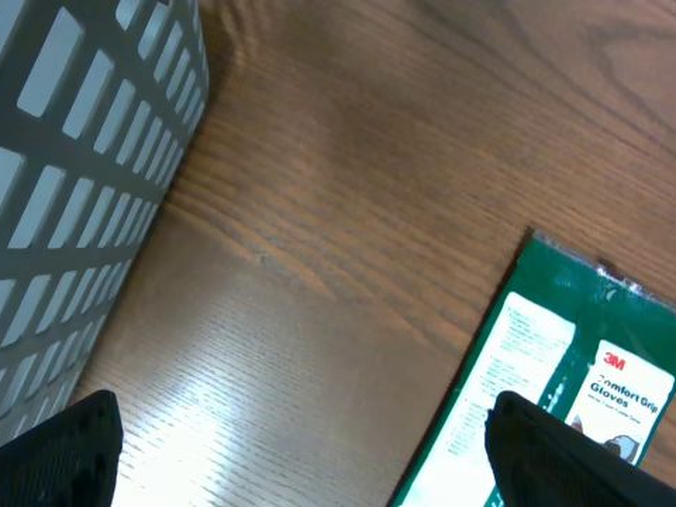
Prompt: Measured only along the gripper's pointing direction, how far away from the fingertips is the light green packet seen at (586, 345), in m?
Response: Roughly 0.183 m.

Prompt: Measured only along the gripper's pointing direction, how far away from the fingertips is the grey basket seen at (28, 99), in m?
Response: Roughly 0.044 m.

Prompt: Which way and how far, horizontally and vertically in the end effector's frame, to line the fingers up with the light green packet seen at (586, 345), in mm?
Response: It's 195 mm to the right and 123 mm down in the gripper's frame.

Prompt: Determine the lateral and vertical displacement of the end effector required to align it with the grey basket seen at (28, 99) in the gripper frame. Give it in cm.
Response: To line the gripper up with the grey basket seen at (28, 99) in its own frame, it should move 6.6 cm to the left and 5.8 cm up.

